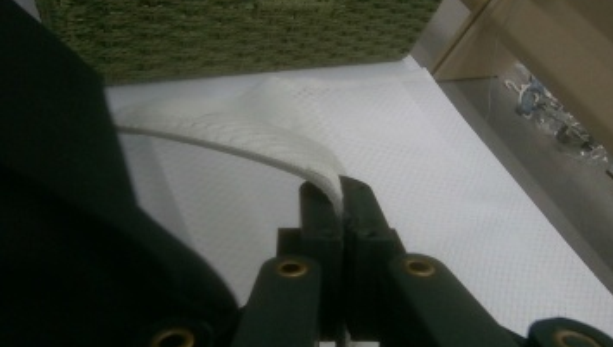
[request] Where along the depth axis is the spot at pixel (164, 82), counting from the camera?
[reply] 0.32 meters
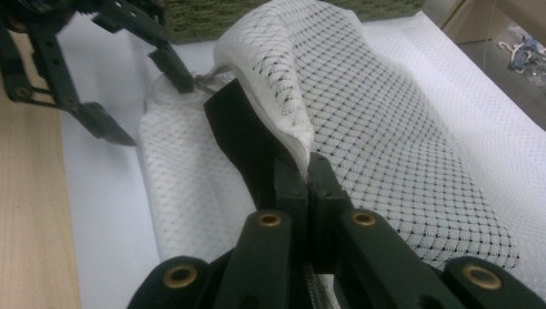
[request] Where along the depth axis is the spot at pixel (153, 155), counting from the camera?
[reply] 0.23 meters
